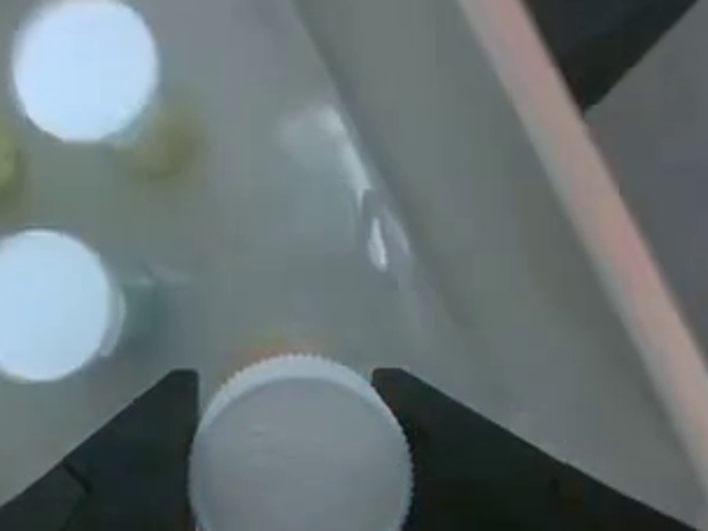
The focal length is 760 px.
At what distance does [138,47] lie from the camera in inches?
5.18

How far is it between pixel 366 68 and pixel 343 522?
12.0 cm

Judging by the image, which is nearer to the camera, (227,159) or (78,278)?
(78,278)

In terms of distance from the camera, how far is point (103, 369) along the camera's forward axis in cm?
18.7

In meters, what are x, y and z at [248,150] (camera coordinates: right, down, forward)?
(-0.028, -0.030, 0.193)

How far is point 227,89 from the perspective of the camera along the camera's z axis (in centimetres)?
19.3

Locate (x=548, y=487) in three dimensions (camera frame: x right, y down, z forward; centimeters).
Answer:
(1.7, 2.1, 7.4)

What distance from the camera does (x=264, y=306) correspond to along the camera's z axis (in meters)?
0.192

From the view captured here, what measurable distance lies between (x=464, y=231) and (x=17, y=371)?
0.329ft

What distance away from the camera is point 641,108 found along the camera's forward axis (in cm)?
102.6

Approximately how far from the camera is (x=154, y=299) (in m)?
0.188

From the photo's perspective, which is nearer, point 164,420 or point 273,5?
point 164,420

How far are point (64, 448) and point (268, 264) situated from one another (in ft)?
0.234

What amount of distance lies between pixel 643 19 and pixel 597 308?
0.535 metres

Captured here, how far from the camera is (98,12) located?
13.1cm

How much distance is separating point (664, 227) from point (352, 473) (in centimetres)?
100.5

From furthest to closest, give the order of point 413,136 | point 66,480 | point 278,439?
1. point 413,136
2. point 278,439
3. point 66,480

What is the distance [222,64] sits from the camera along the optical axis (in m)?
0.193

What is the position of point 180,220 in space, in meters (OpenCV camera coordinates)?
(-0.045, -0.012, 0.190)

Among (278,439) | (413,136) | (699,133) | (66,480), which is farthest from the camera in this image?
(699,133)

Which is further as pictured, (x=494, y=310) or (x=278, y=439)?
(x=494, y=310)

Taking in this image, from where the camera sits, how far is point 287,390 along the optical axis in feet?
0.312

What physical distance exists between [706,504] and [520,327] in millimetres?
56
